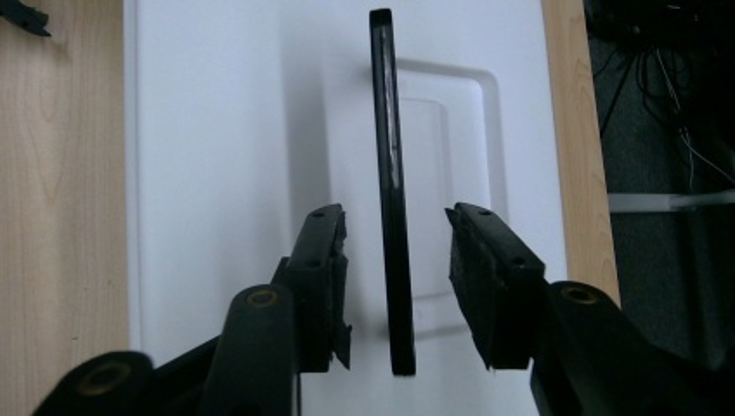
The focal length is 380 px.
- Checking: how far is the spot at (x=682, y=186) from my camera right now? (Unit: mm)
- Close to 1366mm.
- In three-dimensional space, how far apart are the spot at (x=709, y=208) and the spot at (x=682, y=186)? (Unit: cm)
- About 18.0cm.
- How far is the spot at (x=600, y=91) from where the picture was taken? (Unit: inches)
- Roughly 49.0in from the viewpoint.
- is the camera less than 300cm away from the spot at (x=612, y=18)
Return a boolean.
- true
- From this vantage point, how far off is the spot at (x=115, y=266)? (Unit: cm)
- The camera is 23.2cm from the spot at (x=115, y=266).
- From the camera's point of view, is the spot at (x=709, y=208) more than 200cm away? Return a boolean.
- false
